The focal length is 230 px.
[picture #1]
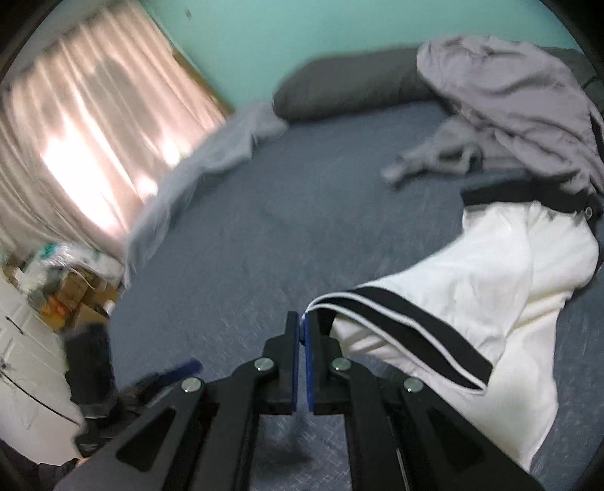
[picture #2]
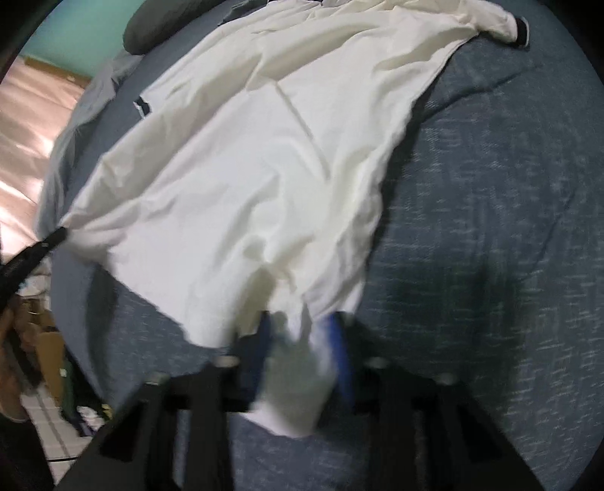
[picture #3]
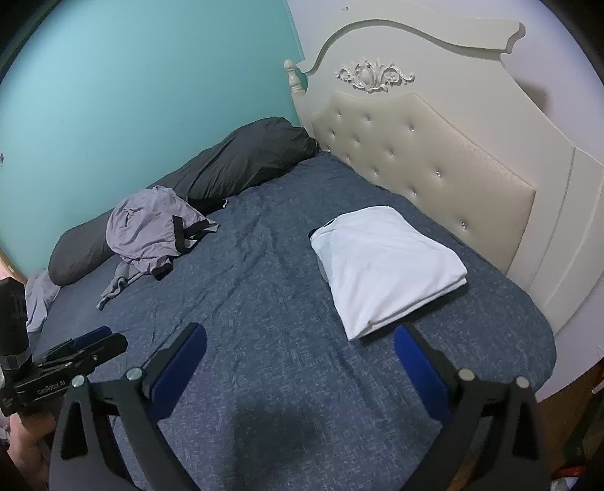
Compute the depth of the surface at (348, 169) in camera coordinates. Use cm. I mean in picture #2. Relative to the camera, the surface at (348, 169) sits at a depth of 11.8 cm.
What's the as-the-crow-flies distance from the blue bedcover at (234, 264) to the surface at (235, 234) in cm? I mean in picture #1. The distance of the blue bedcover at (234, 264) from the surface at (235, 234) is about 10.4 cm.
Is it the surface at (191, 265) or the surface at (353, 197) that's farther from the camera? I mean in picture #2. Given the surface at (191, 265) and the surface at (353, 197), the farther one from the lens is the surface at (191, 265).
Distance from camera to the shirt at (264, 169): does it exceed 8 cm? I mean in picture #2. Yes
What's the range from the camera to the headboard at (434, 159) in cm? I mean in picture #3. The camera sees the headboard at (434, 159) at a depth of 44.0 cm.
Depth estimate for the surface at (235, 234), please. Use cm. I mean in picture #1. The image puts the surface at (235, 234) at a depth of 52.7 cm.
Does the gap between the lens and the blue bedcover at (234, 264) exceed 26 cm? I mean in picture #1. Yes
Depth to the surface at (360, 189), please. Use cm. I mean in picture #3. The distance between the camera and the surface at (360, 189) comes out to 73.3 cm.
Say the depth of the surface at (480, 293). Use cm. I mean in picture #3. The surface at (480, 293) appears at a camera distance of 34.0 cm.
